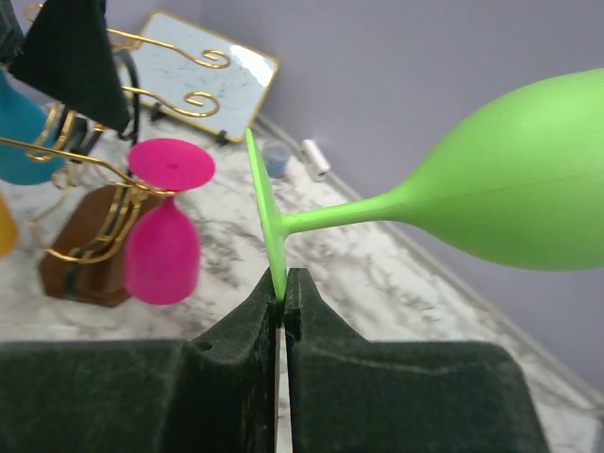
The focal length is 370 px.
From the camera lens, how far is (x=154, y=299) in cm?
40.0

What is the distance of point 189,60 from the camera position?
787 millimetres

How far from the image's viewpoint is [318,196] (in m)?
0.768

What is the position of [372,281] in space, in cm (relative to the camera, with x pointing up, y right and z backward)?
(-9.5, 12.2, -66.2)

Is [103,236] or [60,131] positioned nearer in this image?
[60,131]

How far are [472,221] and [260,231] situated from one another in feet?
1.796

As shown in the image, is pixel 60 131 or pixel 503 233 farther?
pixel 60 131

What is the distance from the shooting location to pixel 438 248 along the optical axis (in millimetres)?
739

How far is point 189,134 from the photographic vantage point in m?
0.775

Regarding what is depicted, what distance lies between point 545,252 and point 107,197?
622 mm

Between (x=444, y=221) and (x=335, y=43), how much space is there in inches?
25.88

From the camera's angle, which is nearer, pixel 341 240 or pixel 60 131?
pixel 60 131

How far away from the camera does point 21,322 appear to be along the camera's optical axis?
0.459 meters

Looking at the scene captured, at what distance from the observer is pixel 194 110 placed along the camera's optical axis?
0.770 metres

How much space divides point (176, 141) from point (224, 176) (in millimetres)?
375

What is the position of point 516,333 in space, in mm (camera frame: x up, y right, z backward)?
(-195, 394, -681)

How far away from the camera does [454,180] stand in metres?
0.132
